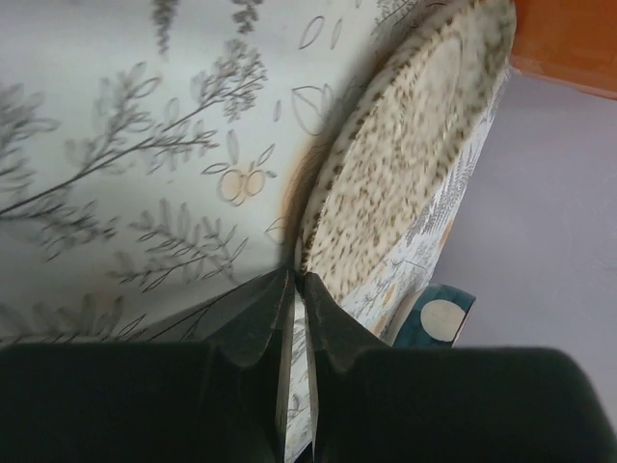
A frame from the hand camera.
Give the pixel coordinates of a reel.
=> I can't spot any reel.
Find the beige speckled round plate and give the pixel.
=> 405,154
